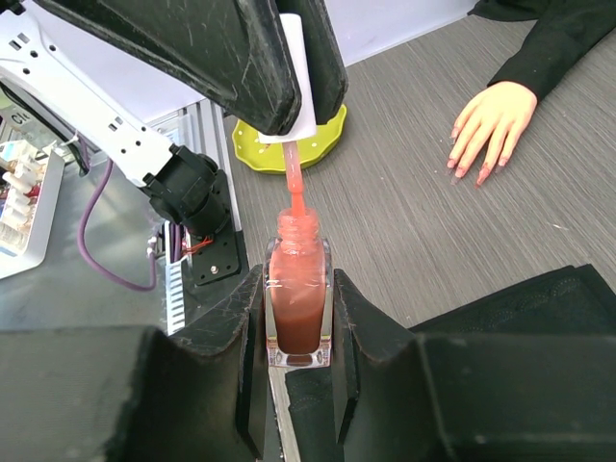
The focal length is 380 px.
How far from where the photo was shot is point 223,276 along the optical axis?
0.517 meters

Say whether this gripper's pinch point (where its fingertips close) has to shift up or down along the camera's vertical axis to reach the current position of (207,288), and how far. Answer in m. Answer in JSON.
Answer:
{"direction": "down", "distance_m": 0.062}

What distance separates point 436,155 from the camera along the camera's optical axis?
0.528m

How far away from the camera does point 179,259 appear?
0.563 meters

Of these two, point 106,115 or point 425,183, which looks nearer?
point 106,115

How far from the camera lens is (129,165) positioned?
0.421 meters

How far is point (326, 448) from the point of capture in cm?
37.6

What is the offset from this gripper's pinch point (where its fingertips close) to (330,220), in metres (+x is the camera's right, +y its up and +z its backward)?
(0.032, 0.031, -0.373)

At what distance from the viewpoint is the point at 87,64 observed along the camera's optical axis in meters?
0.639

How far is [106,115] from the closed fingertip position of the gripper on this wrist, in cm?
35.8

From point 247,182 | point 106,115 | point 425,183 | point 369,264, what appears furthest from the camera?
point 247,182

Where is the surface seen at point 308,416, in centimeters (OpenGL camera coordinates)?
(-0.1, -19.5, -39.4)

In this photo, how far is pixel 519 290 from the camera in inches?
15.84

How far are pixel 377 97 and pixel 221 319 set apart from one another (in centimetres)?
59.8

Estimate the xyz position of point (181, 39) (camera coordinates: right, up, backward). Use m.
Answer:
(-0.032, 0.047, -0.092)

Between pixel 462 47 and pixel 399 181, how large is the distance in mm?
289

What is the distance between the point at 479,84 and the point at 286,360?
1.946ft

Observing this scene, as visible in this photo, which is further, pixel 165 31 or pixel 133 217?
pixel 133 217

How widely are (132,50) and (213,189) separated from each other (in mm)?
505

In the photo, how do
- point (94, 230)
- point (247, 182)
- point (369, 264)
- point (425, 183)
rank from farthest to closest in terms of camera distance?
1. point (94, 230)
2. point (247, 182)
3. point (425, 183)
4. point (369, 264)

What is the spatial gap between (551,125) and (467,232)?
0.200 metres

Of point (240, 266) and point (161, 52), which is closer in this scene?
point (161, 52)

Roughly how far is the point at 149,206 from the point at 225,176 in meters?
0.145

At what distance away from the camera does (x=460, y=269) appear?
0.437m

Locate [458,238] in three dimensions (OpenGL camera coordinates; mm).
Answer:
(182, -9, -458)

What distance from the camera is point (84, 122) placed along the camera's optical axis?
0.390 m

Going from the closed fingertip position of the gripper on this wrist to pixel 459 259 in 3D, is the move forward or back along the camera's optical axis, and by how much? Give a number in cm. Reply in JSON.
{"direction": "forward", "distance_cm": 29.5}
